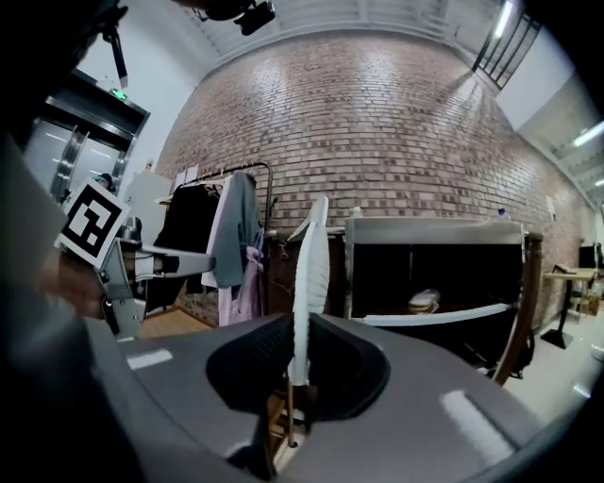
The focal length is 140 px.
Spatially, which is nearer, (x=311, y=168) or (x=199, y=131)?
(x=311, y=168)

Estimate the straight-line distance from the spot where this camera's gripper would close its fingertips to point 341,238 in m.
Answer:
0.36

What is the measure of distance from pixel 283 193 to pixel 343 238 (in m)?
0.68

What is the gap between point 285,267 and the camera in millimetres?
486

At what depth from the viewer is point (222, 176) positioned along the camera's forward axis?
845mm

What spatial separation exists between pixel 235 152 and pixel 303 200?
865mm

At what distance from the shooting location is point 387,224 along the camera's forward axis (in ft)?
1.19

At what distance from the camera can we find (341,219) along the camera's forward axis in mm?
864

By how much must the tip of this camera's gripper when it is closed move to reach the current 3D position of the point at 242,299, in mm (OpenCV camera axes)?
(-257, 200, 455)

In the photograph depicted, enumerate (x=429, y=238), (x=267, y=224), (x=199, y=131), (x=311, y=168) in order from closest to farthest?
(x=429, y=238)
(x=267, y=224)
(x=311, y=168)
(x=199, y=131)

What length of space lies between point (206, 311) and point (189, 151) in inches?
75.11

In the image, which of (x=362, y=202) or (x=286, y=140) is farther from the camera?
(x=286, y=140)

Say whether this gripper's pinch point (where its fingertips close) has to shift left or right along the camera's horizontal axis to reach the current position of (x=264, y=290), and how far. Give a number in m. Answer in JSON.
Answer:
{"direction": "left", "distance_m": 0.179}

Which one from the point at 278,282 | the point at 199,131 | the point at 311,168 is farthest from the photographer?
the point at 199,131

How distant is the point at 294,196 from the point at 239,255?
592 millimetres

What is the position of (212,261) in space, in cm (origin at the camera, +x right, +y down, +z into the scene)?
(-12.5, 2.9, 17.7)

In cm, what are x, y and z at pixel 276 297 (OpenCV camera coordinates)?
(-9.9, 20.7, 49.3)

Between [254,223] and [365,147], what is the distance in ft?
3.00

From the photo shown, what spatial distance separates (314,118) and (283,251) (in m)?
1.19

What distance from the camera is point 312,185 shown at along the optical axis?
92.7cm

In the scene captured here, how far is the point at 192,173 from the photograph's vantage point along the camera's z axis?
49.47 inches

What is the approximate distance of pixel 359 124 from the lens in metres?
0.89

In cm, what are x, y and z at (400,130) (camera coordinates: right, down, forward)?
(74.7, -84.8, 80.7)

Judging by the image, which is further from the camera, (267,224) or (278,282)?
(267,224)

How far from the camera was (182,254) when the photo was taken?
0.453 ft

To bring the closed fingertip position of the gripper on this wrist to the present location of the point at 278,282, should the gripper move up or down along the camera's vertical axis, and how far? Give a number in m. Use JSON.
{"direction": "down", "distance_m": 0.095}

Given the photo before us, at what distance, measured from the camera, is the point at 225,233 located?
0.51m
